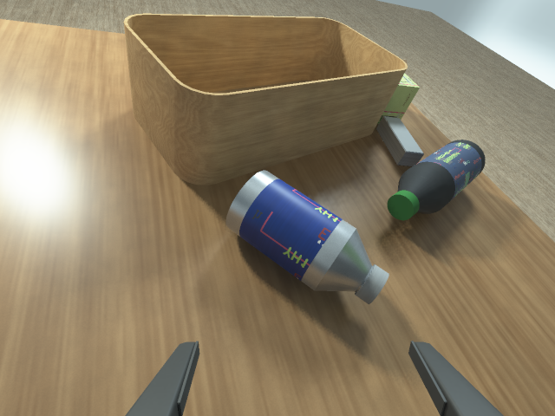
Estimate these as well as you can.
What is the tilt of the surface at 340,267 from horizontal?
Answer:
56 degrees
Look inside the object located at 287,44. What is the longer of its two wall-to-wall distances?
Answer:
12.9 inches
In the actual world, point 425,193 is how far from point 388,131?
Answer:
6.5 inches
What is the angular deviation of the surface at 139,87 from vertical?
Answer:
0 degrees
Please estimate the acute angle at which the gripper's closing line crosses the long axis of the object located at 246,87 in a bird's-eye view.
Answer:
37 degrees
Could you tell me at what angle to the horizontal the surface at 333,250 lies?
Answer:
33 degrees
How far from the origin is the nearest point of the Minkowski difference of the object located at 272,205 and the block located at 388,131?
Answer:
8.2 inches
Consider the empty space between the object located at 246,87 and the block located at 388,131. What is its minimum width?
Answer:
0.2 inches
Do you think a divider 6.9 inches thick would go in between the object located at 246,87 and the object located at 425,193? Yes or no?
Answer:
no
